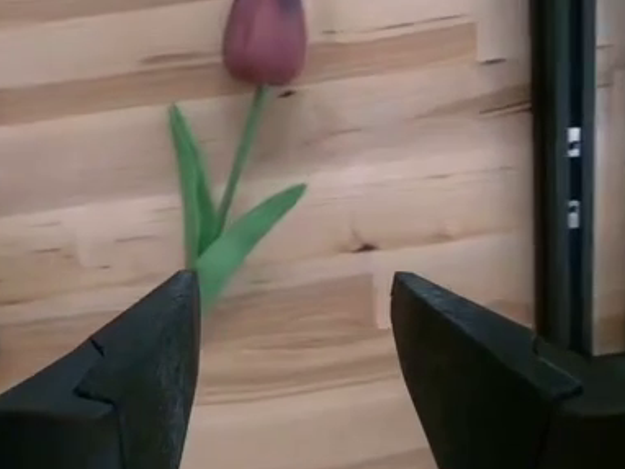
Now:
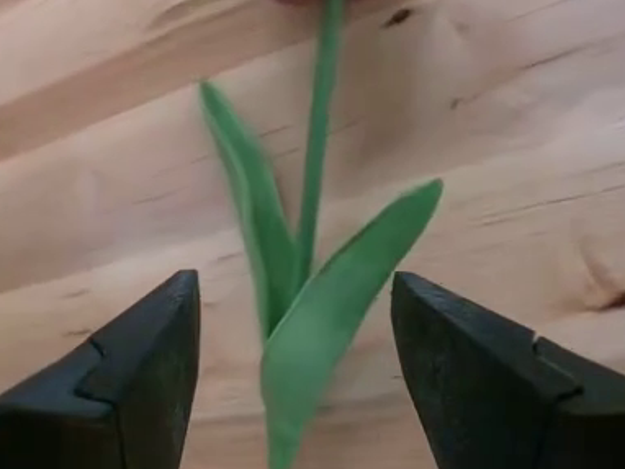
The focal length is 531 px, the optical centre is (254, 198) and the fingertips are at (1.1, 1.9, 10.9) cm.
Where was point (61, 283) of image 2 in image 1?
[38, 216]
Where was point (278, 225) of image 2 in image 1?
[203, 194]
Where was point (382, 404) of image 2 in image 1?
[244, 298]
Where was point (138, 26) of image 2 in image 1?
[130, 61]
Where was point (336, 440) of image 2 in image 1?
[214, 320]
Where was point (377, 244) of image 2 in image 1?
[267, 213]
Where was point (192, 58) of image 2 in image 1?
[163, 88]
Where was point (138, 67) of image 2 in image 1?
[125, 85]
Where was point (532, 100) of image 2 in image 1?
[341, 148]
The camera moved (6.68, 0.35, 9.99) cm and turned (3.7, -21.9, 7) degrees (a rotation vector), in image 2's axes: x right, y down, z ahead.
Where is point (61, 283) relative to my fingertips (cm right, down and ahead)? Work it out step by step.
In image 1: (38, 216)
Lens distortion: small
Corrected for the turn = (38, 216) rotated by (-3.7, 21.9, -7) degrees = (256, 261)
Disparity in x = 256 - 61 = 195 px
Pixels from centre = 256 - 254 = 2 px
Depth = (focal length · move right - pixels from centre · move ahead) / disparity = (531 · 6.68 - 2 · 9.99) / 195 = (3547.08 - 19.98) / 195 = 3527.1 / 195 = 18.1 cm
Right of the camera = (x - centre x) · depth / focal length = (61 - 254) · 18.1 / 531 = -6.6 cm
Down from the camera = (y - centre y) · depth / focal length = (283 - 198) · 18.1 / 531 = 2.9 cm
From the fingertips = (right, down, depth) - fingertips = (-6.6, 2.9, 18.1) - (1.1, 1.9, 10.9) = (-7.7, 1.0, 7.2) cm
Is that point where the fingertips would close? no
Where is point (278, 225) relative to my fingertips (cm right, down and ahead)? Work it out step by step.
In image 1: (203, 194)
Lens distortion: small
Corrected for the turn = (203, 194) rotated by (-3.7, 21.9, -7) degrees = (412, 223)
Disparity in x = 412 - 278 = 134 px
Pixels from centre = 412 - 254 = 158 px
Depth = (focal length · move right - pixels from centre · move ahead) / disparity = (531 · 6.68 - 158 · 9.99) / 134 = (3547.08 - 1578.42) / 134 = 1968.66 / 134 = 14.7 cm
Right of the camera = (x - centre x) · depth / focal length = (278 - 254) · 14.7 / 531 = 0.7 cm
Down from the camera = (y - centre y) · depth / focal length = (225 - 198) · 14.7 / 531 = 0.7 cm
From the fingertips = (right, down, depth) - fingertips = (0.7, 0.7, 14.7) - (1.1, 1.9, 10.9) = (-0.4, -1.2, 3.8) cm
Is that point where the fingertips would close? no
